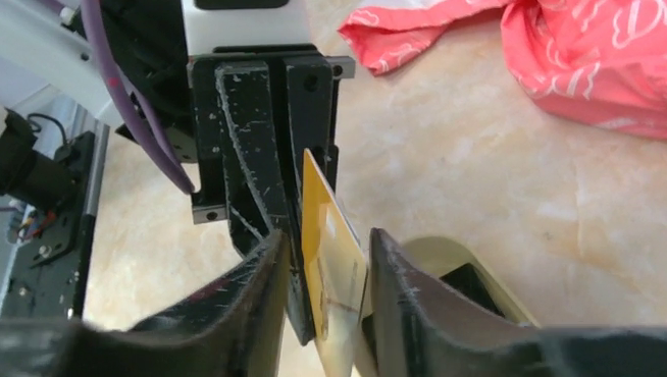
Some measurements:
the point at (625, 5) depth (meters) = 0.270
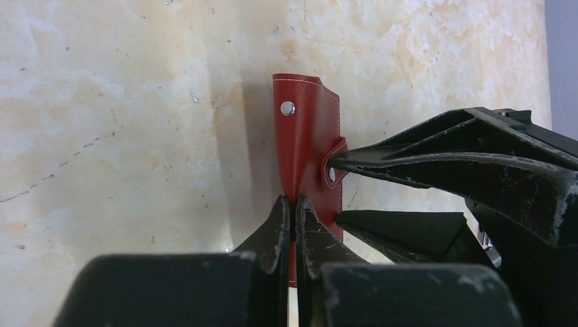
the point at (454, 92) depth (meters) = 0.309
